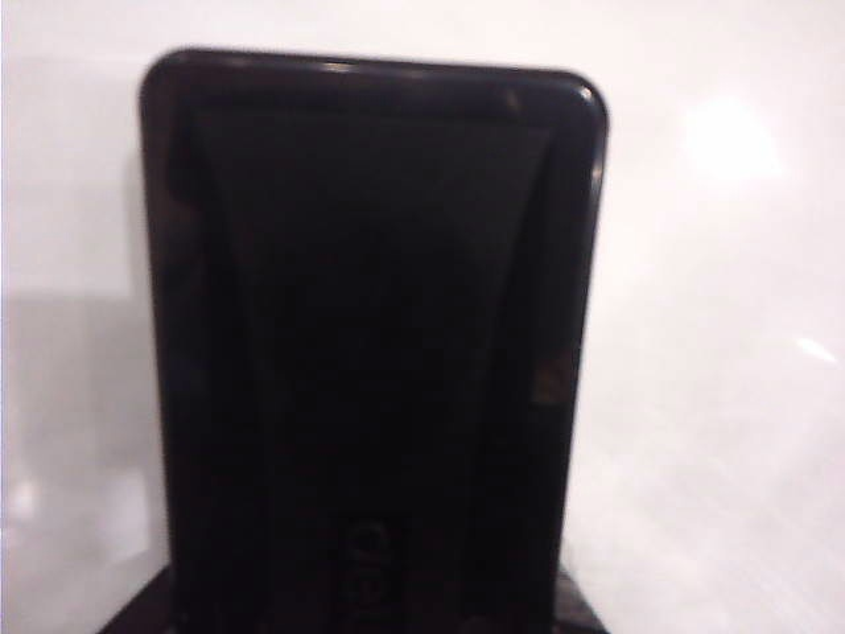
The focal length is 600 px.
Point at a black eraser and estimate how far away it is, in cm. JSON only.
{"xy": [370, 344], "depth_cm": 7.0}
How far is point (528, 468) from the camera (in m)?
0.073
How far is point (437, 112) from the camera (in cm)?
6.4
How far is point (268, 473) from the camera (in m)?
0.072
